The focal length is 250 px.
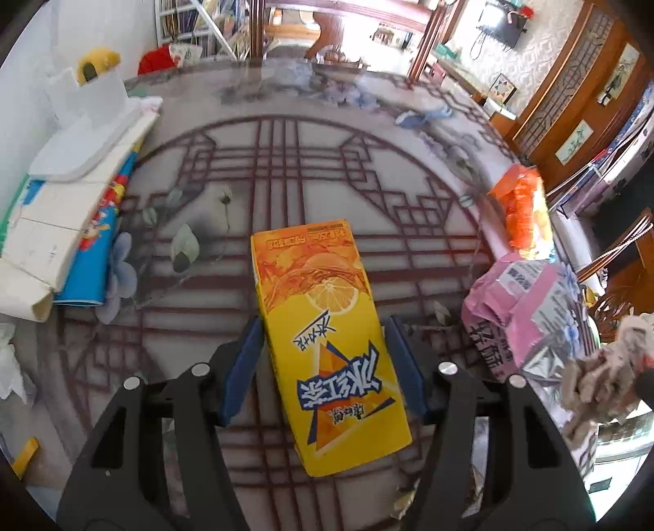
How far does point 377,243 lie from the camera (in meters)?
0.209

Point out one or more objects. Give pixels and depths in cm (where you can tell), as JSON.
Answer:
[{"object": "patterned table", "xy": [286, 163], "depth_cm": 23.6}, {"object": "orange snack bag", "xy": [519, 208], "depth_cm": 20.7}, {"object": "pink packet", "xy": [519, 311], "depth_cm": 13.5}, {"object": "wad", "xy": [593, 368]}, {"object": "yellow iced-tea carton", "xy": [327, 327], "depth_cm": 11.6}]

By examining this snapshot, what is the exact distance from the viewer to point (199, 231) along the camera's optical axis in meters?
0.186

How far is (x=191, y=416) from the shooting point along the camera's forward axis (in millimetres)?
53

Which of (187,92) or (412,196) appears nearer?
(412,196)

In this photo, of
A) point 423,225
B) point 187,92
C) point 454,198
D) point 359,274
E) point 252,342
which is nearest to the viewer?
point 252,342

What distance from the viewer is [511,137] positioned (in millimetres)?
1818

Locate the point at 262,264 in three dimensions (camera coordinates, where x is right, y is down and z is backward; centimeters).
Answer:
(-3.2, 0.4, -12.5)

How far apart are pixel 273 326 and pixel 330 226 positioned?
6.1 centimetres

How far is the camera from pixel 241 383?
8.1 centimetres

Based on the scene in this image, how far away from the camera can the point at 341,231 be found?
0.139 metres

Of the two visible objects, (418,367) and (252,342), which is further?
(252,342)

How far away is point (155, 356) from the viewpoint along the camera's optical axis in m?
0.136

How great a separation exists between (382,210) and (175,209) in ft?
0.618

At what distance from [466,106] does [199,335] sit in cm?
62.8

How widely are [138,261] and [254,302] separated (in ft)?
0.350

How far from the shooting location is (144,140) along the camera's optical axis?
0.745 feet

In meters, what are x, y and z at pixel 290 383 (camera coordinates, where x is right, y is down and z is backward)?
(-0.016, 0.058, -0.104)
